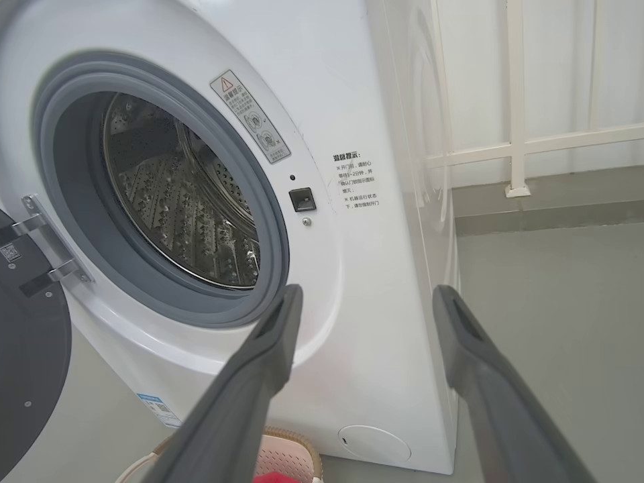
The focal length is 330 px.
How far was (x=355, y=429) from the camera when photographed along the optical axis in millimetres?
416

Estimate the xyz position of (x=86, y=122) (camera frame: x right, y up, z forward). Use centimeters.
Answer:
(-26.4, 13.4, 38.7)

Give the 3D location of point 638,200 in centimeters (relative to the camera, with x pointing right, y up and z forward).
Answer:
(78.7, 10.3, 72.1)

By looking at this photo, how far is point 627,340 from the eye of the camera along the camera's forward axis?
504mm

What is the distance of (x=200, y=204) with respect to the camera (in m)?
0.65

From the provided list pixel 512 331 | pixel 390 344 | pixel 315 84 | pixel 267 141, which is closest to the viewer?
pixel 315 84

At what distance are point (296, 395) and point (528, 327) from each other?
470 mm

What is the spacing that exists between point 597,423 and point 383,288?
16.50 inches

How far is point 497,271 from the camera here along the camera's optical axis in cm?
76.6

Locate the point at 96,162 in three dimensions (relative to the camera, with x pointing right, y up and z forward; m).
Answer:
(-0.283, 0.100, 0.437)

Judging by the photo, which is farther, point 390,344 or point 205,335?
point 205,335

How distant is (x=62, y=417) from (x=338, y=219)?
919 mm

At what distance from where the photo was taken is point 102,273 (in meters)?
0.47

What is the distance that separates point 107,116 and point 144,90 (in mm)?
164

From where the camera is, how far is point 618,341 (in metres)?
0.51

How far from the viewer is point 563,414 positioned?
44.3 centimetres

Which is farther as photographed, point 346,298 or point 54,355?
point 54,355

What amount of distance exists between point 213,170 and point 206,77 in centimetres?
39.2

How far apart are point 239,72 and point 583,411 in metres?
0.61

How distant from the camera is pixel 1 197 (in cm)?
42.4

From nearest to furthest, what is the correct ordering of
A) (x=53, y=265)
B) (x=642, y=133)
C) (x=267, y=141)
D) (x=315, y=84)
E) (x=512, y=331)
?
(x=315, y=84)
(x=267, y=141)
(x=53, y=265)
(x=512, y=331)
(x=642, y=133)

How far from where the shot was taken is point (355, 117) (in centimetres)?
22.2

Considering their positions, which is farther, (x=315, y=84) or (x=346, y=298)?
(x=346, y=298)
